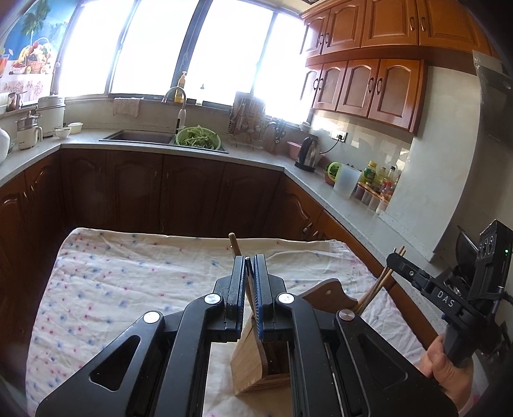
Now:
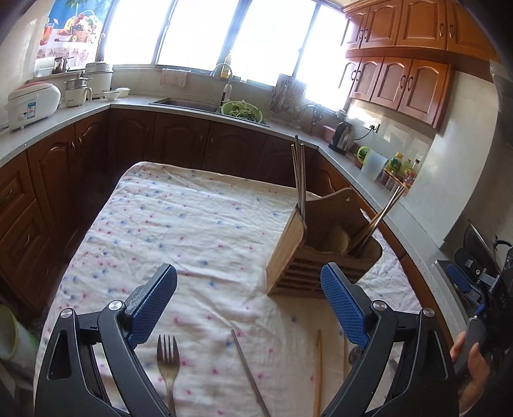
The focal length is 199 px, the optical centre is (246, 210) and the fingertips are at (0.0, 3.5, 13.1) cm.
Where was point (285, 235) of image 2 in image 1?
[243, 345]
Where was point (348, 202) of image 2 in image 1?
[329, 295]
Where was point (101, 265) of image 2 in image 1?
[52, 373]
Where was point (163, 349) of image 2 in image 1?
out of view
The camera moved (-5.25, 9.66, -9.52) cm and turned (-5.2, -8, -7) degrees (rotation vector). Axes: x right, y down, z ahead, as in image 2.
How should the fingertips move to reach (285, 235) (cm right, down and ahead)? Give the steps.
Match in image 1: (243, 345)
Lens distortion: too large to triangulate
Estimated depth ≈ 29.2 cm
Right of the camera = (x - centre x) × depth / focal length = (285 - 246) × 29.2 / 199 = 5.7 cm
Down from the camera = (y - centre y) × depth / focal length = (235 - 210) × 29.2 / 199 = 3.7 cm
From the fingertips = (right, down, depth) - fingertips = (5.7, 3.7, 29.2) - (0.0, 3.5, 13.1) = (5.7, 0.2, 16.1) cm
Between the fingers? no
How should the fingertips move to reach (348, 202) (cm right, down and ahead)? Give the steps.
Match in image 1: (329, 295)
Lens distortion: too large to triangulate
Estimated depth ≈ 27.1 cm
Right of the camera ≈ 15.3 cm
Down from the camera ≈ -1.2 cm
From the fingertips = (right, down, depth) - fingertips = (15.3, -1.2, 27.1) - (0.0, 3.5, 13.1) = (15.3, -4.7, 14.0) cm
Between the fingers? no
